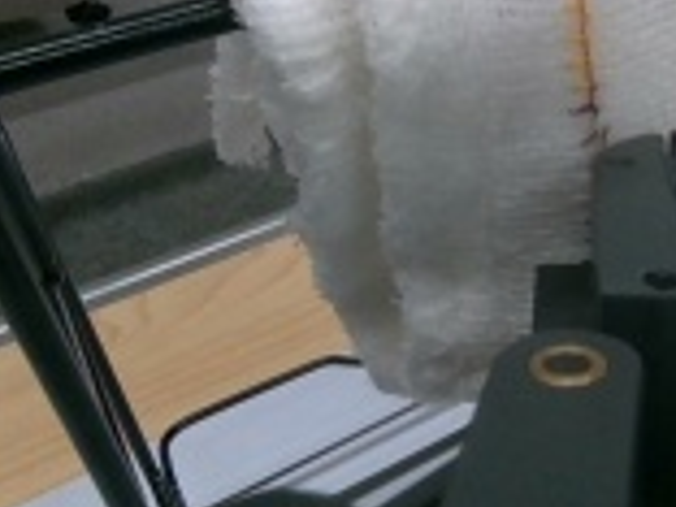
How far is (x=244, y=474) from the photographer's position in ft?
1.215

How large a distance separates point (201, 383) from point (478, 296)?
0.310m

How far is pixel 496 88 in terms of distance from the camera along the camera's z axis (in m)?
0.114

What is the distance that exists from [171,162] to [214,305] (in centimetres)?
106.0

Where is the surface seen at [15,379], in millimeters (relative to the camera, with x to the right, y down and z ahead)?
(-129, 50, 440)

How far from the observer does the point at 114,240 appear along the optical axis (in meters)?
1.385

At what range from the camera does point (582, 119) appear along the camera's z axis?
111 millimetres

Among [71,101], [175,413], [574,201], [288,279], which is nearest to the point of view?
[574,201]

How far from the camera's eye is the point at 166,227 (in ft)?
4.572

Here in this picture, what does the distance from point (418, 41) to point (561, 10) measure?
0.019m

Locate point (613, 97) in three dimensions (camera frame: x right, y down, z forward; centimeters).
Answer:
(3.2, -1.8, 10.8)

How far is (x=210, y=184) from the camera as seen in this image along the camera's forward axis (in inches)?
57.11

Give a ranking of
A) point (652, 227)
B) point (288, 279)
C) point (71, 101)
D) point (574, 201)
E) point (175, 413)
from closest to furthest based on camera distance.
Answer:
point (652, 227), point (574, 201), point (175, 413), point (288, 279), point (71, 101)

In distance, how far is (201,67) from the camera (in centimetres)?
165.1

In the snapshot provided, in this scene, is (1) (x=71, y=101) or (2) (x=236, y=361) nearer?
(2) (x=236, y=361)

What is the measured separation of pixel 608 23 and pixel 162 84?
5.141ft

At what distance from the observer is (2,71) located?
102mm

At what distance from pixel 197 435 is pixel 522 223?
0.935ft

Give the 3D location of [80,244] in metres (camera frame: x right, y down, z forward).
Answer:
(-0.333, -0.016, 1.387)

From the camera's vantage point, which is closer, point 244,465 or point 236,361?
point 244,465

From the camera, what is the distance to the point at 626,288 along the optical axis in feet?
0.241

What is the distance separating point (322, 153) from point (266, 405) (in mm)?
282

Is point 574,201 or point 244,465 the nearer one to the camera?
point 574,201
